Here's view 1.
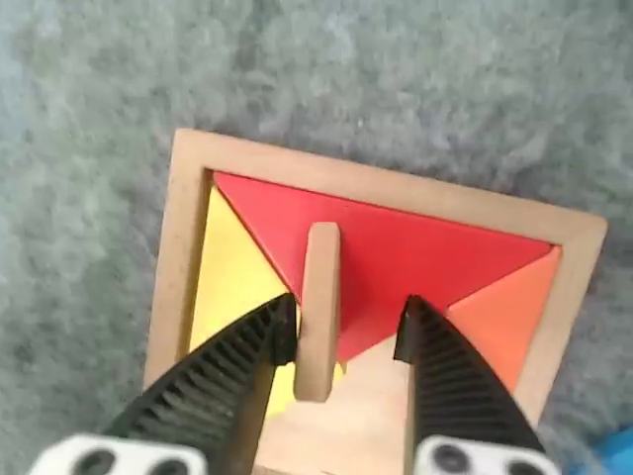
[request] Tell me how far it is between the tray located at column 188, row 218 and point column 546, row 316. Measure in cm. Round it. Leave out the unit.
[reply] 11
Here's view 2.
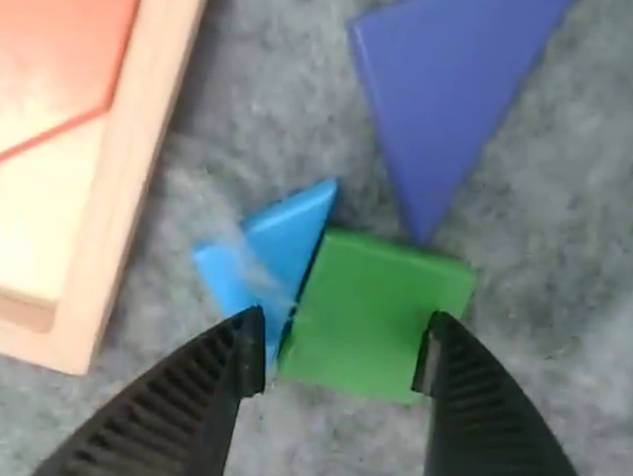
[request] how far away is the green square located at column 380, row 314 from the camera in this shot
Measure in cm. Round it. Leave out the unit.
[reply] 12
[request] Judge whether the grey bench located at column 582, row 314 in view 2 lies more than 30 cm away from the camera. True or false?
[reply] false
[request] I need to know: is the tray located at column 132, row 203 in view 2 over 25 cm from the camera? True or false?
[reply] false
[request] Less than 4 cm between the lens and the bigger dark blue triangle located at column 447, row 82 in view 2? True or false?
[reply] false
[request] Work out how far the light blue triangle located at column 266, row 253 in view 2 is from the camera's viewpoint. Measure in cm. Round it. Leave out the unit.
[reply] 12
